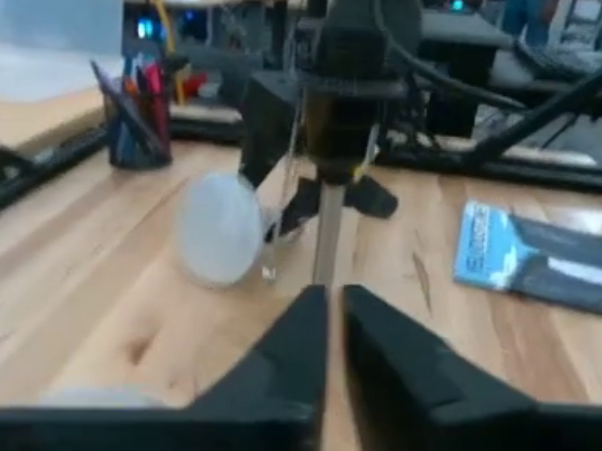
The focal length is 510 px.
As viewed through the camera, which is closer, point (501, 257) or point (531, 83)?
point (501, 257)

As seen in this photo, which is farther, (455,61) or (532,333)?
(455,61)

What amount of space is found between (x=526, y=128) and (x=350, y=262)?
339 mm

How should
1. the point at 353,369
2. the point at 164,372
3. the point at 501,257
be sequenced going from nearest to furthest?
the point at 353,369, the point at 164,372, the point at 501,257

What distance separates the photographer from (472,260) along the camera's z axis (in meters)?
0.475

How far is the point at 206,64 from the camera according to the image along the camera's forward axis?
2284mm

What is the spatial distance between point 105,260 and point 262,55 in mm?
2084

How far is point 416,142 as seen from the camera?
2.342 feet

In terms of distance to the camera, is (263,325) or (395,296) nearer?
(263,325)

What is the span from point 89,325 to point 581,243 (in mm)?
472

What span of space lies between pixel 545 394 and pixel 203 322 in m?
0.243

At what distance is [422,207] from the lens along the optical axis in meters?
0.590

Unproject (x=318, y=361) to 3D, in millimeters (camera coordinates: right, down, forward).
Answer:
(2, 19, 72)

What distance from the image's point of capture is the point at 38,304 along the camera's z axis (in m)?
0.376

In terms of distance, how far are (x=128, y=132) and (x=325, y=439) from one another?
450mm

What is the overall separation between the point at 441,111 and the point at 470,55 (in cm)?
13.0

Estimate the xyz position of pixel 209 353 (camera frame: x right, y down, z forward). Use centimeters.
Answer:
(-6.3, 8.8, 34.7)

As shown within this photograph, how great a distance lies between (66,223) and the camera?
19.21 inches

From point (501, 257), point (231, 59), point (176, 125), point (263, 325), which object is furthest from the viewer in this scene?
point (231, 59)

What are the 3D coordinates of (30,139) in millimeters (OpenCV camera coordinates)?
(-353, -113, 647)

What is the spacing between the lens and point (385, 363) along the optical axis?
76mm

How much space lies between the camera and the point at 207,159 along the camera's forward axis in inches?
26.30

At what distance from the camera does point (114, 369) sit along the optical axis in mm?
326
